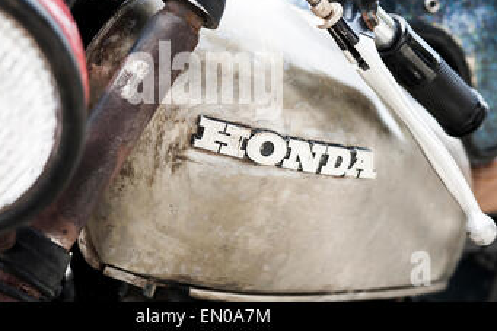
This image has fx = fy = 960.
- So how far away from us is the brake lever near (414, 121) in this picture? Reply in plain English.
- From the lens, the brake lever near (414, 121) is about 67.4 centimeters away.
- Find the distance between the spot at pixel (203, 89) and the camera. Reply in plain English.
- In this image, the depth of the spot at pixel (203, 89) is roughly 64.9 centimeters.
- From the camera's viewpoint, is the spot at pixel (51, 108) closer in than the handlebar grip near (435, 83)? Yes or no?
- Yes
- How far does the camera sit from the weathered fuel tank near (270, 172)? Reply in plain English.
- Looking through the camera, the weathered fuel tank near (270, 172) is about 65.8 centimeters away.
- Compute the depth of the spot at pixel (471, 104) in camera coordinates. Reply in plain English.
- The distance from the camera to the spot at pixel (471, 104) is 70.1 centimeters.
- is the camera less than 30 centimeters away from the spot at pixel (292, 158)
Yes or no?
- No
